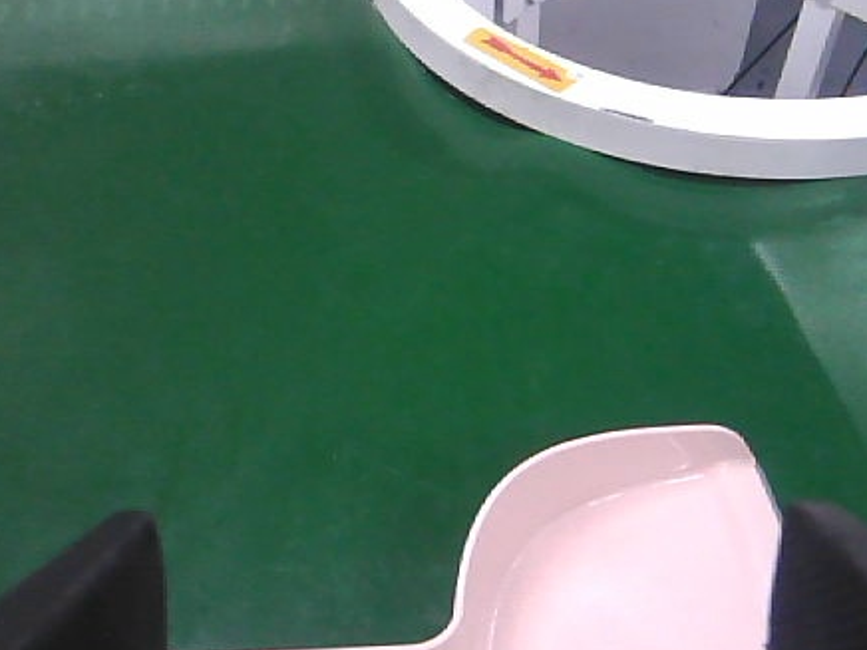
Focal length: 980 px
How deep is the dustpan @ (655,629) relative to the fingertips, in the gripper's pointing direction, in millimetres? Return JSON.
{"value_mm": 240}
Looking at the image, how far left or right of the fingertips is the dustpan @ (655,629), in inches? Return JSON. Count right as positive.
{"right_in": 3.3}
